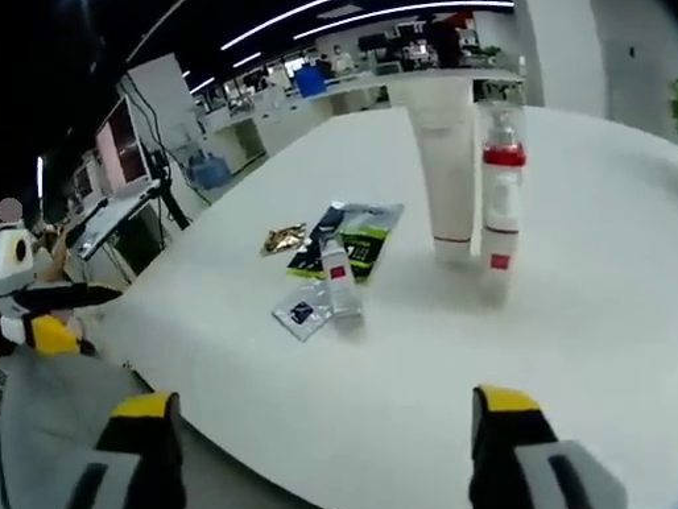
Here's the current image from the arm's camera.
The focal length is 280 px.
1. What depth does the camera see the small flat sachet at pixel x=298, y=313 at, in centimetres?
~28.2 cm.
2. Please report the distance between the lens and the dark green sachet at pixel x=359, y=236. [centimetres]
~35.6 cm.
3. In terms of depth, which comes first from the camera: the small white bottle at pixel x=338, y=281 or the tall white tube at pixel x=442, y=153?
The tall white tube.
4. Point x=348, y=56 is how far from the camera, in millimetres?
~4367 mm.
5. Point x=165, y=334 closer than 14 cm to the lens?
No.
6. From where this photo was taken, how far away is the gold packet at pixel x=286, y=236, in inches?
~16.3 in.
